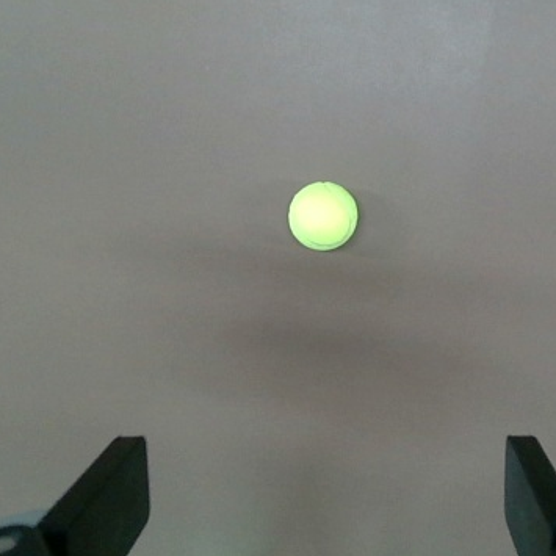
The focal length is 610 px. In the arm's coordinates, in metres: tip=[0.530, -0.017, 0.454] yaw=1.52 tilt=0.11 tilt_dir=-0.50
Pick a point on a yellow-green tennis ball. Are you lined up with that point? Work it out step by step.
Yellow-green tennis ball: pixel (321, 210)
Going straight down, the gripper lands at: (377, 193)
Offset right in the picture ≈ -0.050 m
Offset up in the picture ≈ -0.008 m
Picture right, in the arm's axes = (cos(yaw), sin(yaw)) = (cos(1.52), sin(1.52)) = (0.051, 0.999)
Picture up, in the arm's axes = (-sin(yaw), cos(yaw)) = (-0.999, 0.051)
Move = offset right × picture right + offset up × picture up = -0.050 × (0.051, 0.999) + (-0.008) × (-0.999, 0.051) = (0.005, -0.050) m
Target = tip + move = (0.530, -0.017) + (0.005, -0.050) = (0.535, -0.067) m
Distance to move = √(0.005² + (-0.050)²) = 0.050 m
Lined up (within 0.02 m)? 0.050 ≥ 0.02, so no
